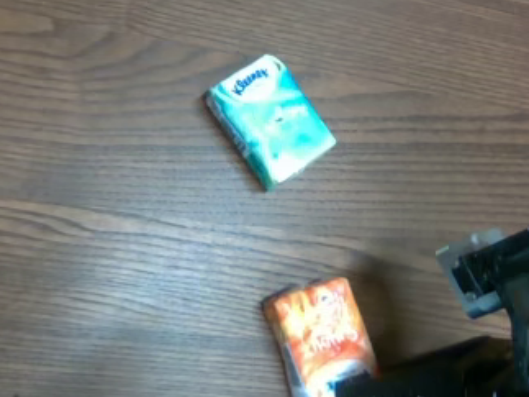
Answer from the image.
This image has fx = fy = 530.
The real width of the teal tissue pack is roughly 0.056 metres.
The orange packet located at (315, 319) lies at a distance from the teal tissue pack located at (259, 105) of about 0.138 metres.
